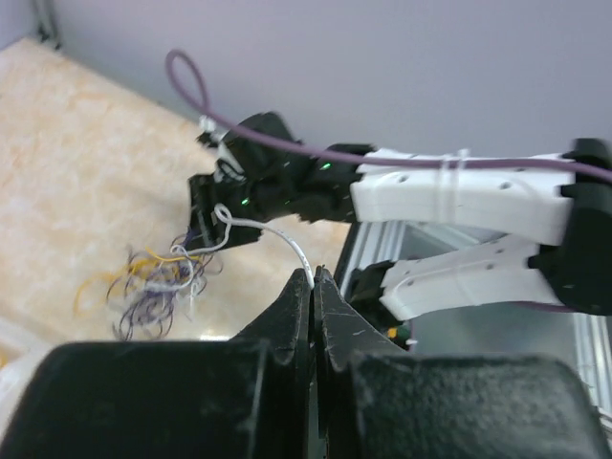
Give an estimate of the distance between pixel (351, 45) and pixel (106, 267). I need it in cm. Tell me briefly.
Straight-line distance, pixel (351, 45) to pixel (106, 267): 49.7 cm.
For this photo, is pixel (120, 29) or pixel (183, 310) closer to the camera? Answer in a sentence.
Looking at pixel (120, 29) and pixel (183, 310), the camera sits closer to pixel (183, 310).
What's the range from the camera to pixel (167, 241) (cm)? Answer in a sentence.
In this image, the depth of pixel (167, 241) is roughly 58.7 cm.
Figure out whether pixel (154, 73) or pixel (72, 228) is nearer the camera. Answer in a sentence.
Of the two, pixel (72, 228) and pixel (154, 73), the one nearest the camera is pixel (72, 228).
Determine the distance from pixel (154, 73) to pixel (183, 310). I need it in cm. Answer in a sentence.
Pixel (154, 73) and pixel (183, 310) sit about 49.7 cm from each other.
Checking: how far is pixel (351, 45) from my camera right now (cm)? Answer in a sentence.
In this image, the depth of pixel (351, 45) is roughly 57.9 cm.
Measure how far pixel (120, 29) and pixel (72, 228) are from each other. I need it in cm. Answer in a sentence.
distance from pixel (120, 29) to pixel (72, 228) is roughly 40.3 cm
